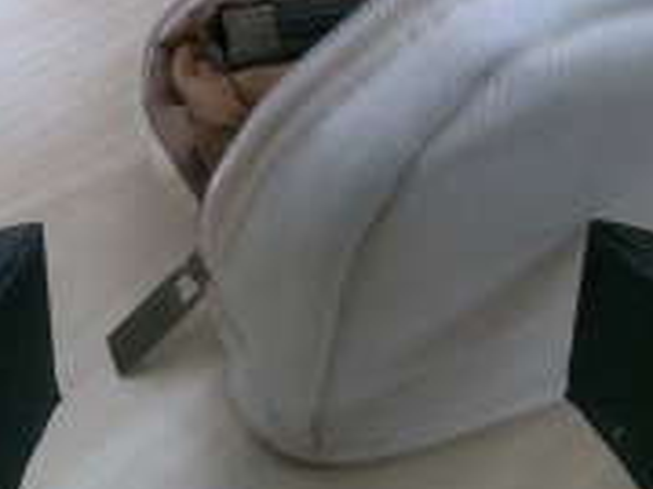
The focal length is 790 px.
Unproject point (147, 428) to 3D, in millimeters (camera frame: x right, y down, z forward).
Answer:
(-36, 37, 156)

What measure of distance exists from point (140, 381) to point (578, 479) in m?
0.09

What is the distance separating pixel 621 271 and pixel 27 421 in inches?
2.74

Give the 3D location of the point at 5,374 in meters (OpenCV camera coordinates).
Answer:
(-0.035, 0.014, 0.082)

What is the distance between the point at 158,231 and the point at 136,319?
0.093 ft

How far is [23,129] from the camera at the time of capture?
0.19 m

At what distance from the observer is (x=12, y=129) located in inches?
7.57

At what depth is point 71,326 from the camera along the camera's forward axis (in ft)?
0.54

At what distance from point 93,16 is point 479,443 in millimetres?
155

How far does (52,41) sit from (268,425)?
0.13 metres

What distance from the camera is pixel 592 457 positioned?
165mm

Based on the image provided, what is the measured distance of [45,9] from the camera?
22.0cm

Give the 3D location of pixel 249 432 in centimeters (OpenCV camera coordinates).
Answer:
(-1.6, 3.8, 15.9)

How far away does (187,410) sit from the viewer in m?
0.16

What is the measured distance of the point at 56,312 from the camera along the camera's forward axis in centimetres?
16.6

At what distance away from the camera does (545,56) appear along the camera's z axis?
8.2cm

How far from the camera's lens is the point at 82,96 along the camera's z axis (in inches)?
7.95
